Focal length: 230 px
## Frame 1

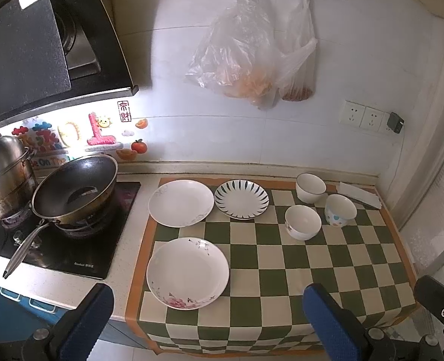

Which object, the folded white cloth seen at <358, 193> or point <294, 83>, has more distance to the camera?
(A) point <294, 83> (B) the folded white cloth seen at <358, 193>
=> (B)
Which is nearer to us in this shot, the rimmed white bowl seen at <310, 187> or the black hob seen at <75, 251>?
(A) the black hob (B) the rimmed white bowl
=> (A)
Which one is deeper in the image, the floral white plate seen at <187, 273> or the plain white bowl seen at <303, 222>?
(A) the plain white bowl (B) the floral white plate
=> (A)
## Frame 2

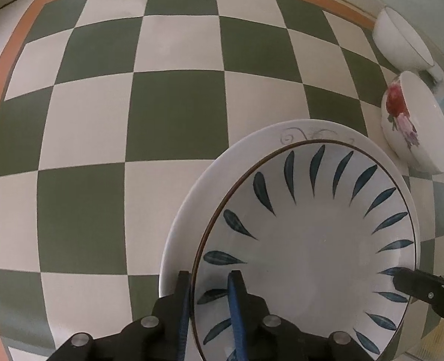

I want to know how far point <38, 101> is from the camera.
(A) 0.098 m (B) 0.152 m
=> (B)
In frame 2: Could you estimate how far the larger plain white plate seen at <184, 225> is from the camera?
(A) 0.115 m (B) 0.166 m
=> (A)
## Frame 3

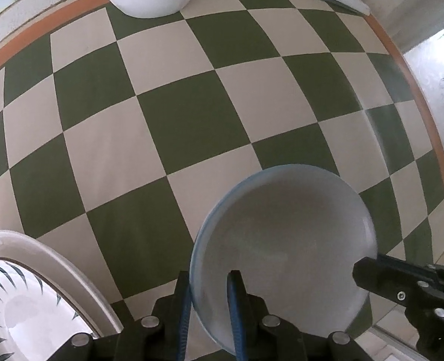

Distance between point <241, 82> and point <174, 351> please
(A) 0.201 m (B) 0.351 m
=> (A)
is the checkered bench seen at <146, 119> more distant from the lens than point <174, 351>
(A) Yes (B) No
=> (A)
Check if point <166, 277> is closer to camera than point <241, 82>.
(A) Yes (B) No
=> (A)
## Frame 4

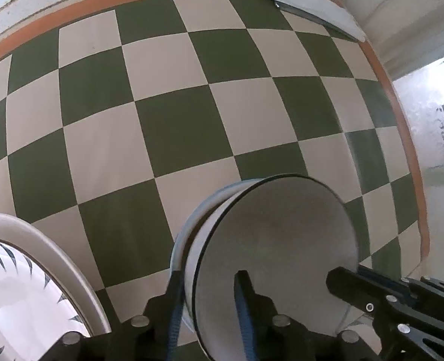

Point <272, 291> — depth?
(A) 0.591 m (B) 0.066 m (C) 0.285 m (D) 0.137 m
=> (D)
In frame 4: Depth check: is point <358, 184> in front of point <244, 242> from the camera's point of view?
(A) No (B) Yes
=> (A)
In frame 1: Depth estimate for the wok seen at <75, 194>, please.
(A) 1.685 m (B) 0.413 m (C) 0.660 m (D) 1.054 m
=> (C)
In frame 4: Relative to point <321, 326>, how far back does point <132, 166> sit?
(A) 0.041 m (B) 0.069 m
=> (B)
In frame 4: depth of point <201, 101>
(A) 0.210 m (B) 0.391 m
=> (A)
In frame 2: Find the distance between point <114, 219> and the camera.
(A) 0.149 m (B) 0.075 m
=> (A)
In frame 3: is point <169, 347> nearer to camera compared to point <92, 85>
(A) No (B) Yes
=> (B)
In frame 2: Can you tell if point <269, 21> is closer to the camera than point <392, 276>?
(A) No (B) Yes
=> (A)
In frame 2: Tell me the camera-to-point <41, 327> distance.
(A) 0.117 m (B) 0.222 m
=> (A)
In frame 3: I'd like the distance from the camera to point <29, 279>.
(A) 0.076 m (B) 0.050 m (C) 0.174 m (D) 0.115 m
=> (D)
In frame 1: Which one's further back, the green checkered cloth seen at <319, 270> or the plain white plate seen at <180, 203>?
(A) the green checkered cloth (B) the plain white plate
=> (B)
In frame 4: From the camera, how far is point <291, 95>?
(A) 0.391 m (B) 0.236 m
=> (B)
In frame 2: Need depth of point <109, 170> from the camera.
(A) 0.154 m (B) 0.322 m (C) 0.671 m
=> (A)
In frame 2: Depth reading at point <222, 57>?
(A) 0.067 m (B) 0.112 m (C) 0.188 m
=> (C)
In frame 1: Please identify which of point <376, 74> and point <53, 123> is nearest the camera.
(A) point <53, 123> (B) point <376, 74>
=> (B)
